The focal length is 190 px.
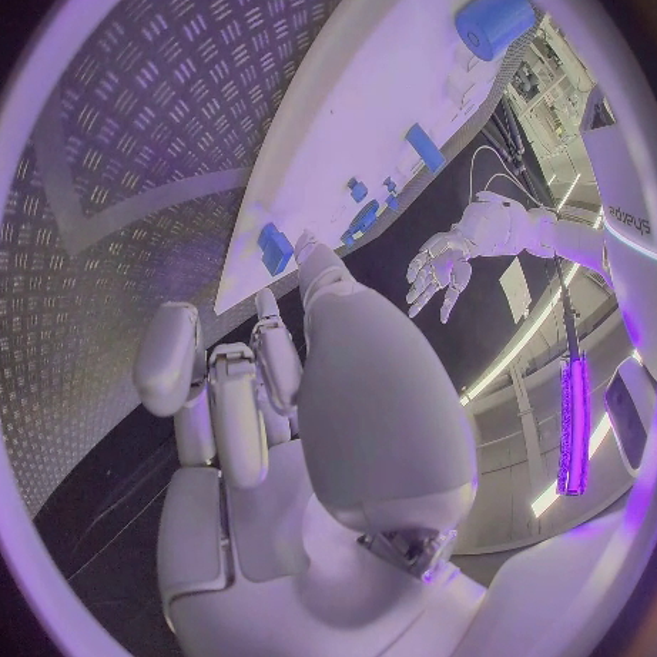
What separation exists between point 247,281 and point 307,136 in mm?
131

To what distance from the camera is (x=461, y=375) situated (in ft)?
3.85

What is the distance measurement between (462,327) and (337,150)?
1.33 meters

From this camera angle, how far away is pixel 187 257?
3.69 inches

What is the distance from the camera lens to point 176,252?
0.08 metres

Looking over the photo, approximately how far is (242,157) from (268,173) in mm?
16

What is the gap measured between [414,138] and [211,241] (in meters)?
0.17

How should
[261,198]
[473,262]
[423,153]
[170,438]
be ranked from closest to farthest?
1. [261,198]
2. [423,153]
3. [170,438]
4. [473,262]

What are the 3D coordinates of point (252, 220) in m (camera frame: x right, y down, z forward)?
(-0.047, -0.054, 0.107)

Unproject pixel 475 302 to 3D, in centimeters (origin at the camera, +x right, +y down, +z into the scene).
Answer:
(95.3, -12.9, 103.7)

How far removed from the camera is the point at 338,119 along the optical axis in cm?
7.4

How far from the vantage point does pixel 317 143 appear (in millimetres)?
82

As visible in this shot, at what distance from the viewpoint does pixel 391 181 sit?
0.24m

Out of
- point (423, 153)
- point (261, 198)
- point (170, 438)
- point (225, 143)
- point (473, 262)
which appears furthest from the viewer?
point (473, 262)

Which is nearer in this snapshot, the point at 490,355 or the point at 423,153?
the point at 423,153

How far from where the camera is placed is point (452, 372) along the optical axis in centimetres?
117.9

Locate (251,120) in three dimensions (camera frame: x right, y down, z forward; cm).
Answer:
(-3.3, -7.2, 6.0)

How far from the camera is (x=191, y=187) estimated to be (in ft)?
0.21

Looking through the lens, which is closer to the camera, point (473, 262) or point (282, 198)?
point (282, 198)

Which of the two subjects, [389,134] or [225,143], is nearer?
[225,143]

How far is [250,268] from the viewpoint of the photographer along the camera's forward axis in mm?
160

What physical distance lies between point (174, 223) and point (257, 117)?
55mm

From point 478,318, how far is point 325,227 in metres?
1.30
